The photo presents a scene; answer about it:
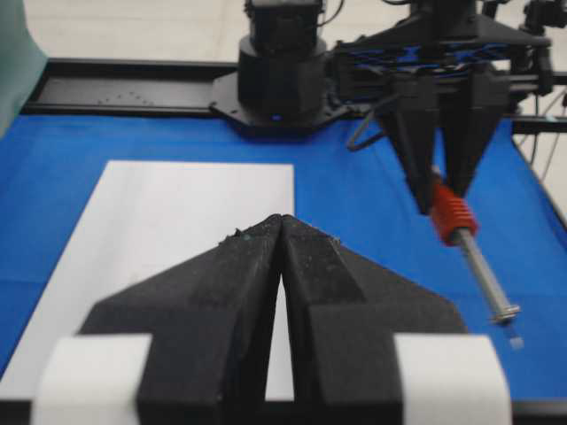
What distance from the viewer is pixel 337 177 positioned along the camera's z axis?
640 millimetres

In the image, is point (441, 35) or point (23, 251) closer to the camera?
point (441, 35)

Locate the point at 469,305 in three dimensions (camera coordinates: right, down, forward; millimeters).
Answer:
(169, 83, 484)

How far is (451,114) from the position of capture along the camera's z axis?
0.37 meters

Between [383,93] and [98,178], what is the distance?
0.37 meters

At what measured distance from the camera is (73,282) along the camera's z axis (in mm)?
490

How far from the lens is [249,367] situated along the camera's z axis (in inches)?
2.95

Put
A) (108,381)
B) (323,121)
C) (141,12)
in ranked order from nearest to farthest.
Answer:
(108,381) → (323,121) → (141,12)

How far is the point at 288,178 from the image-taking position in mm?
631

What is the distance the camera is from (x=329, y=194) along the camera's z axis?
61.3cm

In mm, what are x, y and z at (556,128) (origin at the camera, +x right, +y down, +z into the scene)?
(386, -109, 765)

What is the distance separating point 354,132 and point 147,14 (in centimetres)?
238.7

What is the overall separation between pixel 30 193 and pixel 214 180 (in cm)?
19.5

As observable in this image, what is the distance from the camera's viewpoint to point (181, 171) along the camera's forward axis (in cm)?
63.5

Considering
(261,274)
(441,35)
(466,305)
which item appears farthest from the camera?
(466,305)

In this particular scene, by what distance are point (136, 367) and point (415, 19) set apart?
347 mm

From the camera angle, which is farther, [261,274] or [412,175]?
[412,175]

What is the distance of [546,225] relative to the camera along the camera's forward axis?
0.58 metres

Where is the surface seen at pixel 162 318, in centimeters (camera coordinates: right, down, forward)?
(-1.1, 1.1, 5.8)

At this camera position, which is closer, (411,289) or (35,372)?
(411,289)

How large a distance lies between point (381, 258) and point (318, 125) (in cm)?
24.3

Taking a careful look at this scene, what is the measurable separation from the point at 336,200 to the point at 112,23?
241.9cm

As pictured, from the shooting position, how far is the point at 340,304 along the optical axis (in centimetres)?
6.3
